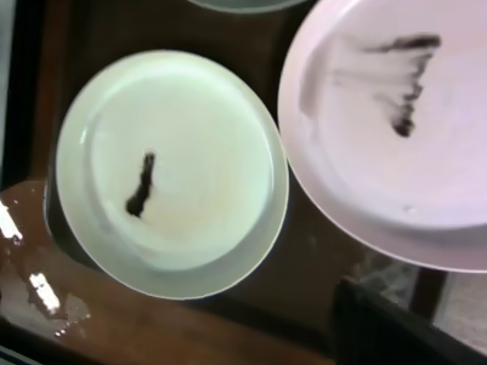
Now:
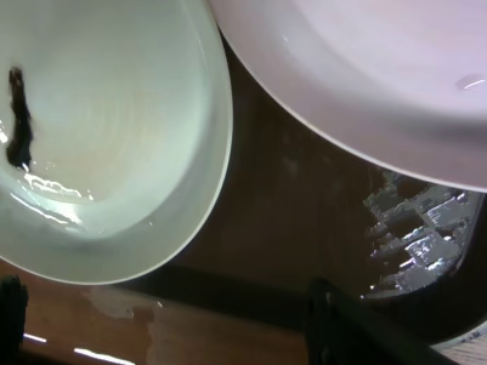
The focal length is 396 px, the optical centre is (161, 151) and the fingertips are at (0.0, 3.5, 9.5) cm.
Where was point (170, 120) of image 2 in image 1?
[243, 203]
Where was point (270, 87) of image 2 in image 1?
[310, 194]
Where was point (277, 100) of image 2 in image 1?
[313, 201]
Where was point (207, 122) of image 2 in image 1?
[267, 208]
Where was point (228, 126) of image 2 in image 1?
[283, 211]
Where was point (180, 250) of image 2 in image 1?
[234, 284]
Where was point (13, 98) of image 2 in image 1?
[143, 171]
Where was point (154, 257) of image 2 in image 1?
[216, 286]
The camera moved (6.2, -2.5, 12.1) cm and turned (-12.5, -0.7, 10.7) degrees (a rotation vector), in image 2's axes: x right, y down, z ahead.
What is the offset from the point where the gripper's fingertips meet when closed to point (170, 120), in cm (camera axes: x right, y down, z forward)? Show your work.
Same point in image 1: (243, 203)
Lens distortion: small
Without the rotation = (243, 203) rotated by (12.5, 0.7, -10.7) degrees = (248, 100)
Shift in x = 248 - 170 = 78 px
Pixels from centre = 248 - 161 = 87 px
Depth = (focal length × move right - pixels from centre × move ahead) / shift = (396 × 6.2 - 87 × 12.1) / 78 = (2455.2 - 1052.7) / 78 = 1402.5 / 78 = 18.0 cm
Right of the camera = (x - centre x) × depth / focal length = (170 - 161) × 18.0 / 396 = 0.4 cm
Down from the camera = (y - centre y) × depth / focal length = (120 - 151) × 18.0 / 396 = -1.4 cm
From the fingertips = (right, down, depth) - fingertips = (0.4, -1.4, 18.0) - (0.0, 3.5, 9.5) = (0.4, -4.9, 8.5) cm
If I closed now, would that point be between the fingertips? no
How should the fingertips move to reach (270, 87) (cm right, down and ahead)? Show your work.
Same point in image 1: (310, 194)
Lens distortion: small
Without the rotation = (310, 194) rotated by (12.5, 0.7, -10.7) degrees = (314, 78)
Shift in x = 314 - 270 = 44 px
Pixels from centre = 314 - 161 = 153 px
Depth = (focal length × move right - pixels from centre × move ahead) / shift = (396 × 6.2 - 153 × 12.1) / 44 = (2455.2 - 1851.3) / 44 = 603.9 / 44 = 13.7 cm
Right of the camera = (x - centre x) × depth / focal length = (270 - 161) × 13.7 / 396 = 3.8 cm
Down from the camera = (y - centre y) × depth / focal length = (87 - 151) × 13.7 / 396 = -2.2 cm
From the fingertips = (right, down, depth) - fingertips = (3.8, -2.2, 13.7) - (0.0, 3.5, 9.5) = (3.8, -5.7, 4.2) cm
If I closed now, would that point be between the fingertips? no
